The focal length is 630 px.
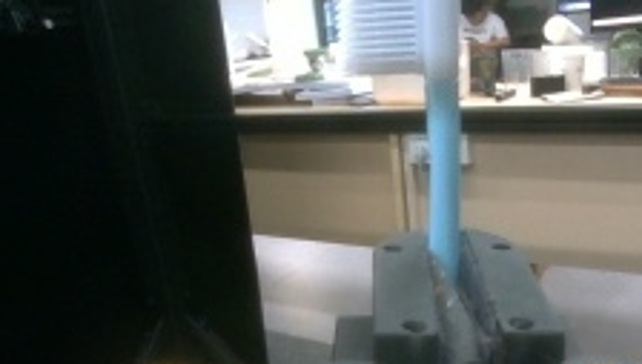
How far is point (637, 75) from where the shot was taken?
5.340ft

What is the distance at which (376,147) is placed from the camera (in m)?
1.72

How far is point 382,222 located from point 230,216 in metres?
0.50

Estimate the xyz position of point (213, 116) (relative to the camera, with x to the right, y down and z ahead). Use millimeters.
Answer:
(-226, -138, 1385)

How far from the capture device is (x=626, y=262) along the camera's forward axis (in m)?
1.37

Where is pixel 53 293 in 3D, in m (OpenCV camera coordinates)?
(-0.580, 0.246, 1.400)

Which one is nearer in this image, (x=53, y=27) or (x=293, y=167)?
(x=53, y=27)

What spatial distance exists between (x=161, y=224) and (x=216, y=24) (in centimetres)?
48.7

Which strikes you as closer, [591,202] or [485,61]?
[591,202]

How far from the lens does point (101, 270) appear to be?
1.49m

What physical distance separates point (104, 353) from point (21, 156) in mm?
497

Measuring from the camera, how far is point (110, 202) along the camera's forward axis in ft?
4.93

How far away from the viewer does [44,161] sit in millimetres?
1373

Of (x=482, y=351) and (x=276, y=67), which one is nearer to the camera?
(x=482, y=351)

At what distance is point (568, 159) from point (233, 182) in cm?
75.9

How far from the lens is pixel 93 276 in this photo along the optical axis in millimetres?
1472

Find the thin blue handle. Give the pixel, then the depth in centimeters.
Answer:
(439, 81), 9.4 centimeters

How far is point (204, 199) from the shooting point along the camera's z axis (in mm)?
1471
